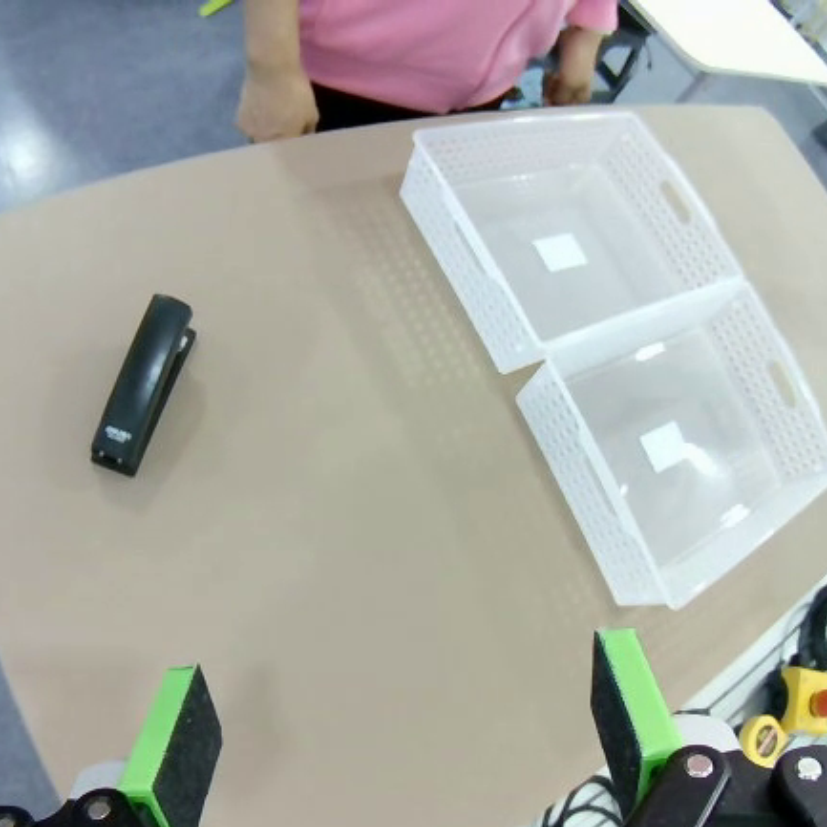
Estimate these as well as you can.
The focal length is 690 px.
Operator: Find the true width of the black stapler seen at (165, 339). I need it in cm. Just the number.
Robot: 3.5
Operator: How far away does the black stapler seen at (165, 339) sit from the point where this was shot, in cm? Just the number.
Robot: 43.7
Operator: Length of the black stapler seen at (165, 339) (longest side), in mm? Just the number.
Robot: 119
